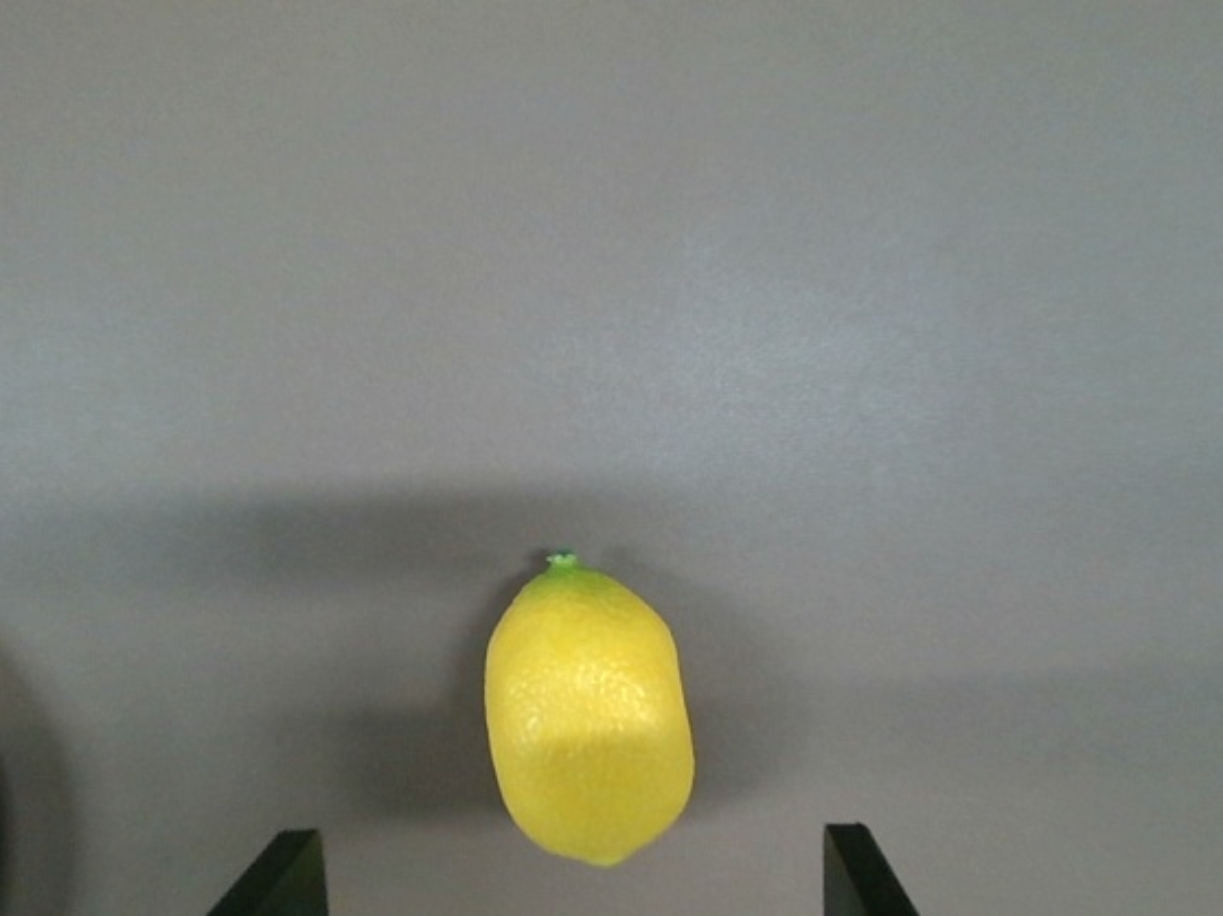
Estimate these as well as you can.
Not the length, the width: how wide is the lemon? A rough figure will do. The lemon has a width of 6 centimetres.
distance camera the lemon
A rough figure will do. Looking through the camera, the lemon is about 22 centimetres away.
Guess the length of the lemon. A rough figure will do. The object referred to as the lemon is roughly 9 centimetres long.
